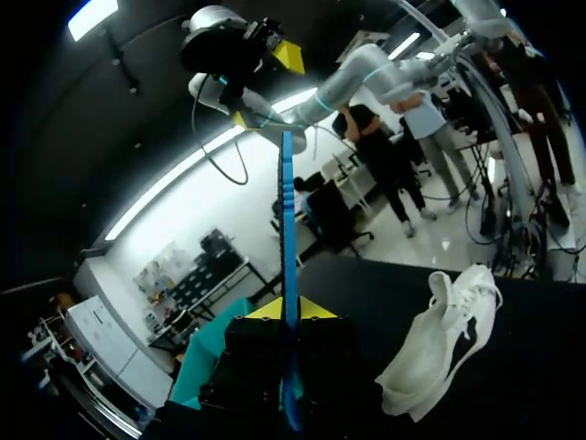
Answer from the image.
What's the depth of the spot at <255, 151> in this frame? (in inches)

approximately 126.3 inches

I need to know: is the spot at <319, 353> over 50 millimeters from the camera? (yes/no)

yes

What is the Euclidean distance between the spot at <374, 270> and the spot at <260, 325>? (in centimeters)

approximately 55.1 centimeters

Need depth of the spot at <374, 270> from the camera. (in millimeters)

approximately 553 millimeters

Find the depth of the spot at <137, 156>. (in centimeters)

approximately 228.5 centimeters

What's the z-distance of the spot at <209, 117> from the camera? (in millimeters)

approximately 2657 millimeters

